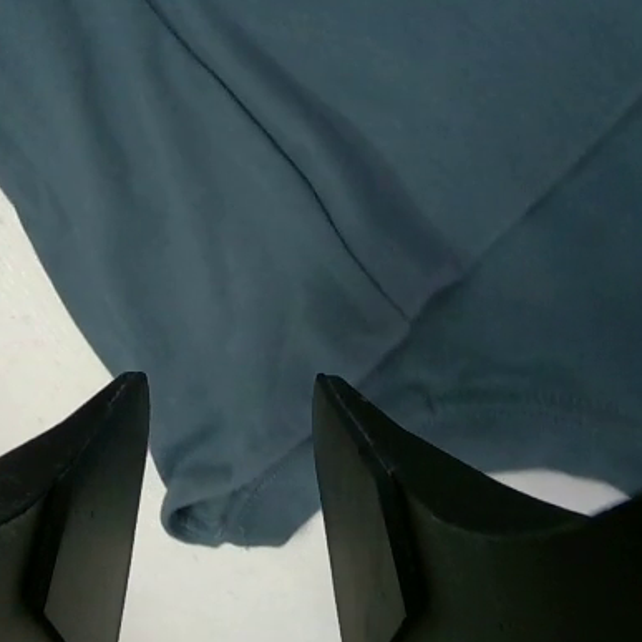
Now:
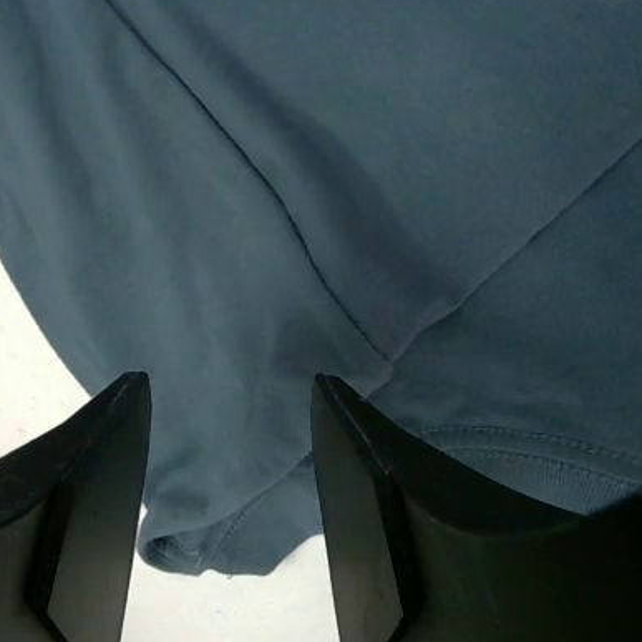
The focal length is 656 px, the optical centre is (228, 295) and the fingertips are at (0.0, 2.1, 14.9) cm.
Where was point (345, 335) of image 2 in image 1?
[367, 296]
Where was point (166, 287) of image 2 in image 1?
[197, 266]
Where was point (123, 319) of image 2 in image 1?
[155, 298]
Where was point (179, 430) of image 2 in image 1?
[202, 404]
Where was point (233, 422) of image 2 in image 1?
[255, 392]
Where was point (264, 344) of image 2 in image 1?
[289, 312]
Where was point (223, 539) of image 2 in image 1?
[241, 512]
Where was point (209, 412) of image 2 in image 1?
[232, 384]
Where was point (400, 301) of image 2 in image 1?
[414, 267]
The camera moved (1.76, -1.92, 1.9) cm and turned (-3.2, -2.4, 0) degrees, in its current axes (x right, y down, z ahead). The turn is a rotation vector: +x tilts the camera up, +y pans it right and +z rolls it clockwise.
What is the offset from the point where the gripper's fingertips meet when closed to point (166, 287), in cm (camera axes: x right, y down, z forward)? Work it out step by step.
In image 1: (197, 266)
Lens distortion: small
With the camera's turn undone = (197, 266) rotated by (3.2, 2.4, 0) degrees = (224, 229)
Parallax in x = 224 − 166 = 58 px
Pixels from centre = 224 − 228 = -4 px
Depth = (focal length × move right − pixels from centre × move ahead) ÷ parallax = (656 × 1.76 − (-4) × 1.9) ÷ 58 = (1154.56 − (-7.6)) ÷ 58 = 1162.16 ÷ 58 = 20.0 cm
Right of the camera = (x − centre x) × depth ÷ focal length = (166 − 228) × 20.0 ÷ 656 = -1.9 cm
Down from the camera = (y − centre y) × depth ÷ focal length = (287 − 295) × 20.0 ÷ 656 = -0.2 cm
From the fingertips = (right, down, depth) − fingertips = (-1.9, -0.2, 20.0) − (0.0, 2.1, 14.9) = (-1.9, -2.3, 5.1) cm
Would the fingertips close on that exact spot? no
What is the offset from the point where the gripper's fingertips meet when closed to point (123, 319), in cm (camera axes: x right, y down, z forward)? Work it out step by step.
In image 1: (155, 298)
Lens distortion: small
With the camera's turn undone = (155, 298) rotated by (3.2, 2.4, 0) degrees = (183, 261)
Parallax in x = 183 − 123 = 60 px
Pixels from centre = 183 − 228 = -45 px
Depth = (focal length × move right − pixels from centre × move ahead) ÷ parallax = (656 × 1.76 − (-45) × 1.9) ÷ 60 = (1154.56 − (-85.5)) ÷ 60 = 1240.06 ÷ 60 = 20.7 cm
Right of the camera = (x − centre x) × depth ÷ focal length = (123 − 228) × 20.7 ÷ 656 = -3.3 cm
Down from the camera = (y − centre y) × depth ÷ focal length = (319 − 295) × 20.7 ÷ 656 = 0.8 cm
From the fingertips = (right, down, depth) − fingertips = (-3.3, 0.8, 20.7) − (0.0, 2.1, 14.9) = (-3.3, -1.3, 5.8) cm
Would the fingertips close on that exact spot? no
